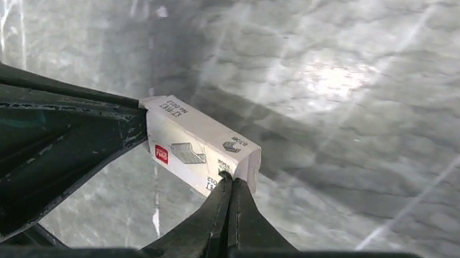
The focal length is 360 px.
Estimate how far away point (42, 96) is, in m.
0.137
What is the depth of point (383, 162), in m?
0.135
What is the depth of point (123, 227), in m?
0.276
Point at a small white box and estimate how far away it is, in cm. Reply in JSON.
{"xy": [194, 145], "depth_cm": 14.9}
